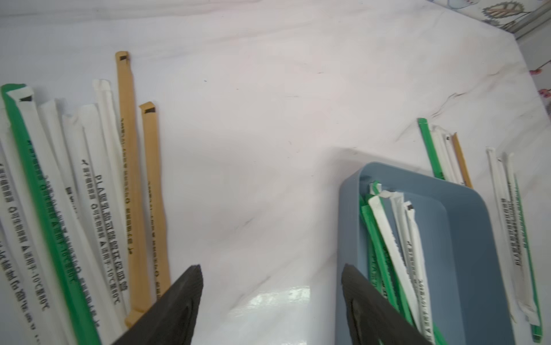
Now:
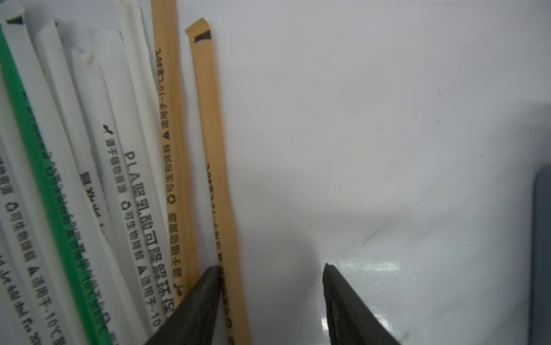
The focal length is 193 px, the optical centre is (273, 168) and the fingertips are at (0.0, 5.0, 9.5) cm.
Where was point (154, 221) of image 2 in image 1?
[112, 216]
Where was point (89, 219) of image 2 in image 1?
[70, 214]
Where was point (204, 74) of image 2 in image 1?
[150, 131]
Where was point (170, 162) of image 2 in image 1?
[127, 180]
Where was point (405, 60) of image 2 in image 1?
[270, 124]
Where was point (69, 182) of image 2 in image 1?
[58, 192]
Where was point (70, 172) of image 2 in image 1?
[59, 187]
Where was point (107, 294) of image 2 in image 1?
[79, 256]
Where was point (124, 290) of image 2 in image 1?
[90, 254]
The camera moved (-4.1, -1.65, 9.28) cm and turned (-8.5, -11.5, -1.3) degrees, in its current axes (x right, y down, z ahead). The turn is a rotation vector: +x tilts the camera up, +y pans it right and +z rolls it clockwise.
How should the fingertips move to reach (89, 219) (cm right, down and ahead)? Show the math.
Match in image 1: (70, 214)
Lens distortion: small
Without the rotation = (70, 214) rotated by (8.5, 11.5, 1.3) degrees = (140, 176)
Disparity in x = 140 - 89 = 51 px
Pixels from centre = 140 - 273 = -133 px
Depth = (focal length * move right - pixels from centre * move ahead) / disparity = (193 * (-4.1) - (-133) * 9.28) / 51 = (-791.3 - (-1234.24)) / 51 = 442.94 / 51 = 8.7 cm
Right of the camera: about -8.3 cm
Down from the camera: about 2.1 cm
Offset = (right, down, depth) - fingertips = (-8.3, 2.1, 8.7) - (0.0, 5.0, 9.5) = (-8.3, -2.9, -0.8) cm
Would the fingertips close on that exact spot? no
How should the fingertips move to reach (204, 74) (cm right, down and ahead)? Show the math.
Match in image 1: (150, 131)
Lens distortion: small
Without the rotation = (150, 131) rotated by (8.5, 11.5, 1.3) degrees = (196, 103)
Disparity in y = 103 - 74 = 29 px
Pixels from centre = 103 - 168 = -65 px
Depth = (focal length * move down - pixels from centre * move ahead) / disparity = (193 * (-1.65) - (-65) * 9.28) / 29 = (-318.45 - (-603.2)) / 29 = 284.75 / 29 = 9.8 cm
Right of the camera: about -3.5 cm
Down from the camera: about -4.5 cm
Offset = (right, down, depth) - fingertips = (-3.5, -4.5, 9.8) - (0.0, 5.0, 9.5) = (-3.5, -9.5, 0.3) cm
Would the fingertips close on that exact spot? no
